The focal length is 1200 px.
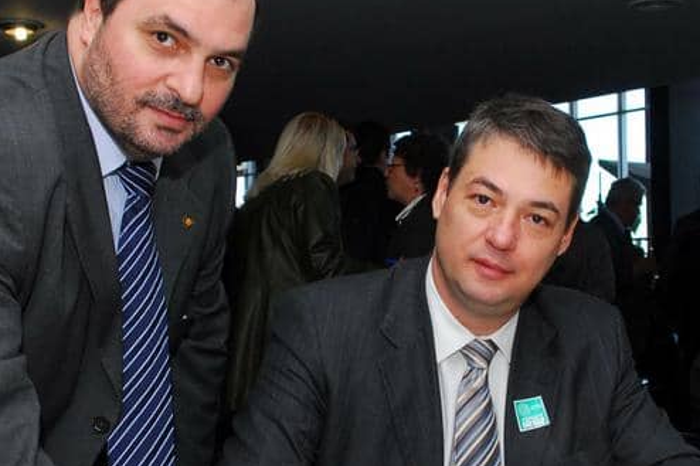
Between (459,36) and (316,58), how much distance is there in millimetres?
1348

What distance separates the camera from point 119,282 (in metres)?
1.70

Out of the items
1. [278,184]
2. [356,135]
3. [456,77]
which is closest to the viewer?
[278,184]

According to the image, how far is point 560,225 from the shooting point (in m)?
2.03

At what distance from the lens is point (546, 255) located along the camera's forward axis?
6.57 feet

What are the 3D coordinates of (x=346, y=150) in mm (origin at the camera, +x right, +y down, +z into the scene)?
(-14, -342, 5023)

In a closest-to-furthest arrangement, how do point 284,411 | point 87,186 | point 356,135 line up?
1. point 87,186
2. point 284,411
3. point 356,135

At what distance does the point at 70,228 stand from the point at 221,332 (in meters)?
0.56

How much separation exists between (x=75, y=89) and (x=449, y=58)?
26.4ft

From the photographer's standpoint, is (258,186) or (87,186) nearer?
(87,186)

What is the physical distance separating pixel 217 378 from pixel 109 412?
0.48 m

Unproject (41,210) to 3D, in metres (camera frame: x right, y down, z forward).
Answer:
(-0.39, -0.03, 1.54)

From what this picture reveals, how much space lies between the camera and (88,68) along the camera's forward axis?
171 centimetres

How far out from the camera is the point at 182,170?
1.95 meters

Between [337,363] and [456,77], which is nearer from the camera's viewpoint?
[337,363]

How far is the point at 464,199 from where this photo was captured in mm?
2057

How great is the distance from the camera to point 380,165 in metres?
6.13

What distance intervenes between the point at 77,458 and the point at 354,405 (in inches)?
20.9

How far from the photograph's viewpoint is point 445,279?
2073mm

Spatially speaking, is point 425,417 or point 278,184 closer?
point 425,417

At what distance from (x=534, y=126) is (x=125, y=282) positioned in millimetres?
749

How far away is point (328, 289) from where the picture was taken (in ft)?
6.91

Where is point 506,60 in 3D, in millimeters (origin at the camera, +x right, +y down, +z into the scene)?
(1260, -1387, 9651)
